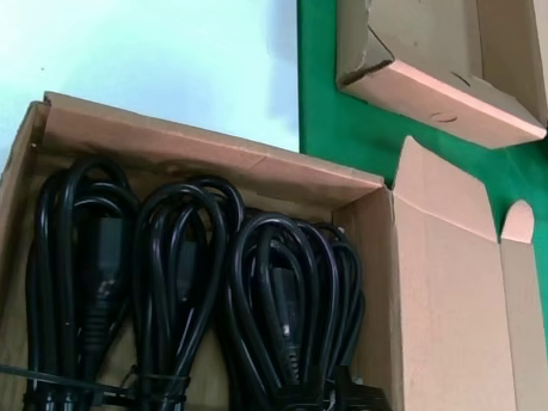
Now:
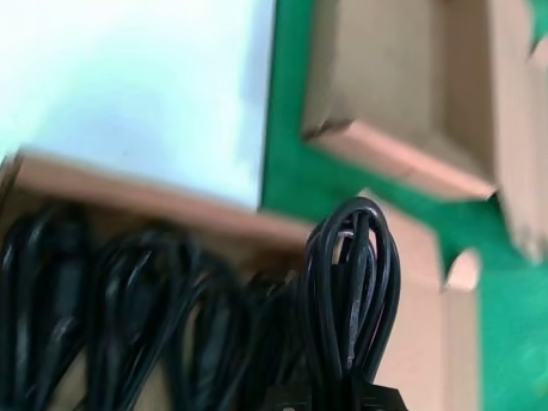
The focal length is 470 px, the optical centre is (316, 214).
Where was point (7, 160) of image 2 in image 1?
[34, 104]
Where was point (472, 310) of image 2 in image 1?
[531, 264]
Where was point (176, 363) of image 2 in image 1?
[229, 325]
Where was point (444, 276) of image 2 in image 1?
[498, 229]
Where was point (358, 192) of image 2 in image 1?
[402, 143]
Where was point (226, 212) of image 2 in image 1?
[270, 157]
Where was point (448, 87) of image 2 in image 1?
[484, 32]
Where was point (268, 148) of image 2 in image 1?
[303, 99]
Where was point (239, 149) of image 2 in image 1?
[274, 102]
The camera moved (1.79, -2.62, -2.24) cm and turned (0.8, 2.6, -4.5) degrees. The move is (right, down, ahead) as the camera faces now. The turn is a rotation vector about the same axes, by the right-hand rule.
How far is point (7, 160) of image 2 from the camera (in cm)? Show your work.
In image 1: (34, 104)
Lens distortion: small
Without the rotation = (34, 104) rotated by (-0.8, -2.6, 4.5) degrees = (15, 85)
Parallax in y = 85 − 160 = -75 px
Pixels from centre = 85 − 214 = -129 px
Depth = (focal length × move down − pixels from centre × move ahead) ÷ parallax = (470 × (-2.62) − (-129) × (-2.24)) ÷ (-75) = (-1231.4 − 288.96) ÷ (-75) = -1520.36 ÷ (-75) = 20.3 cm
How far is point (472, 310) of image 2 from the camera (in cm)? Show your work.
In image 1: (531, 264)
Lens distortion: small
Without the rotation = (531, 264) rotated by (-0.8, -2.6, 4.5) degrees = (501, 285)
Parallax in x = 501 − 472 = 29 px
Pixels from centre = 501 − 316 = 185 px
Depth = (focal length × move right − pixels from centre × move ahead) ÷ parallax = (470 × 1.79 − 185 × (-2.24)) ÷ 29 = (841.3 − (-414.4)) ÷ 29 = 1255.7 ÷ 29 = 43.3 cm
